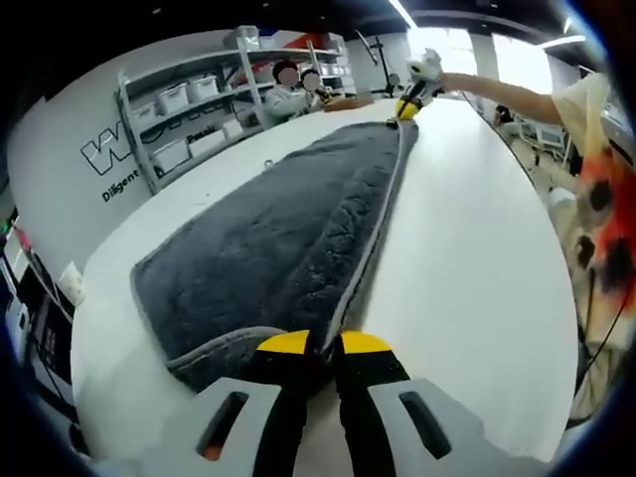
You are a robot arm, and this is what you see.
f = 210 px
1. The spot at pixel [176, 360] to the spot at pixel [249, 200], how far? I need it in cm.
Roughly 24.1 cm.
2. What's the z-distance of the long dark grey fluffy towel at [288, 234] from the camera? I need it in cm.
Roughly 20.8 cm.
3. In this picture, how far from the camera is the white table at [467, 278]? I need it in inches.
Roughly 5.1 in.
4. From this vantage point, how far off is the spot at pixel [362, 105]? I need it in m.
Roughly 1.167 m.
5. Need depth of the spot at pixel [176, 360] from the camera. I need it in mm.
Roughly 112 mm.
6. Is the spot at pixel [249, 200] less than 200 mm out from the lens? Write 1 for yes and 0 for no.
0
